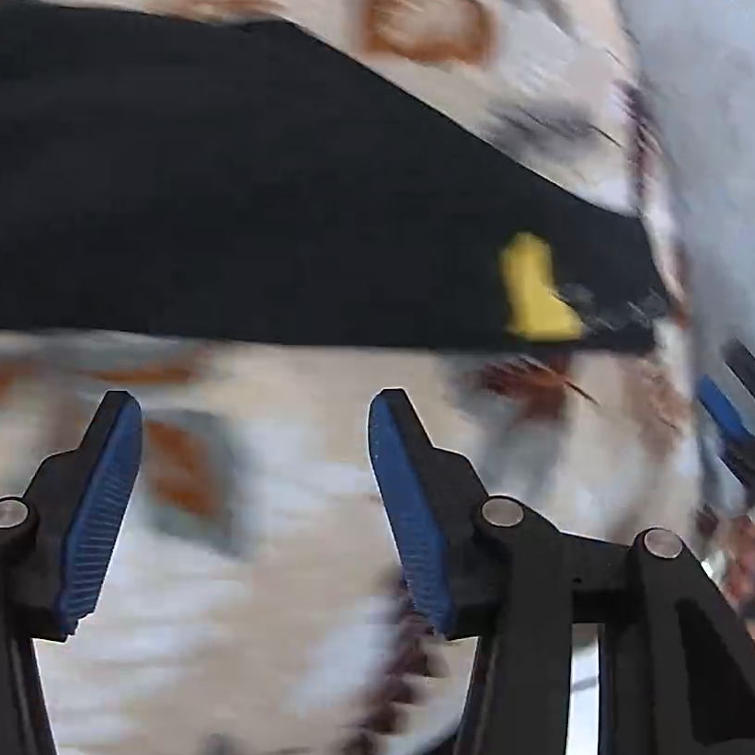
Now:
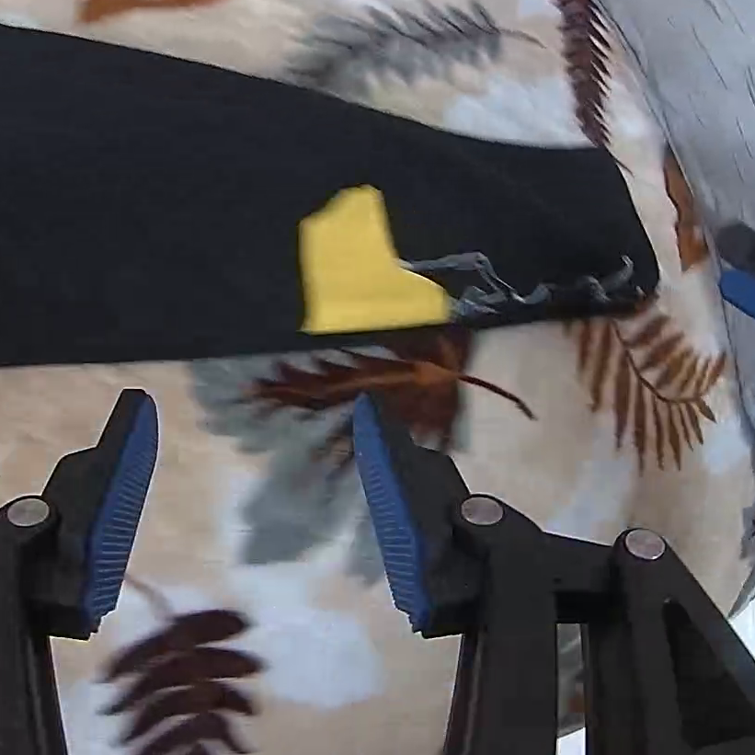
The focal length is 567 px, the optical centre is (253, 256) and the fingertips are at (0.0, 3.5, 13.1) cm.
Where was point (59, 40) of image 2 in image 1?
[360, 68]
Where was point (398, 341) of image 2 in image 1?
[540, 352]
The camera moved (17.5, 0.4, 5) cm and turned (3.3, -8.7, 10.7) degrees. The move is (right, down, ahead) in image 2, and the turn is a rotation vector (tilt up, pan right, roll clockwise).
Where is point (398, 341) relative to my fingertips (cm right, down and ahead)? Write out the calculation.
Match in image 1: (540, 352)
Lens distortion: too large to triangulate
Depth by eye ~ 23.6 cm
Right of the camera ~ 6.2 cm
Down from the camera ~ 3.7 cm
Offset = (right, down, depth) - fingertips = (6.2, 3.7, 23.6) - (0.0, 3.5, 13.1) = (6.2, 0.2, 10.5) cm
If I closed now, would that point be between the fingertips? no
